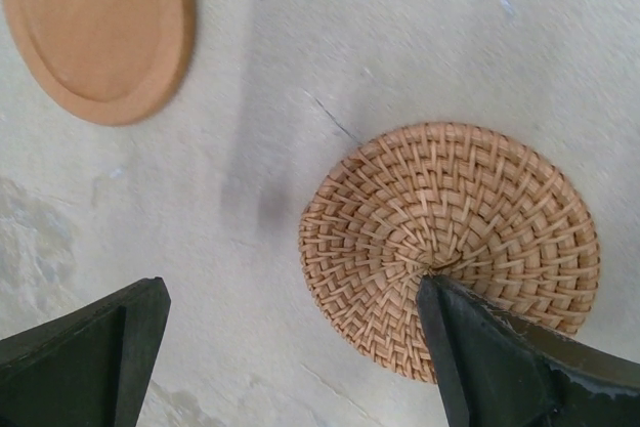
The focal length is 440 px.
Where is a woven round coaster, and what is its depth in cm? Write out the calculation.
Position in the image: (445, 201)
Edges: (312, 290), (579, 199)
Size in pixels = √((579 − 312)² + (290 − 199)²) = 282 px
True size ≈ 9.7 cm
Depth = focal length × true size ÷ size in pixels = 440 × 9.7 ÷ 282 = 15.1 cm
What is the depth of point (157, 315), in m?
0.140
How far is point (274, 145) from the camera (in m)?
0.163
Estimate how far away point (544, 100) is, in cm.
12.6
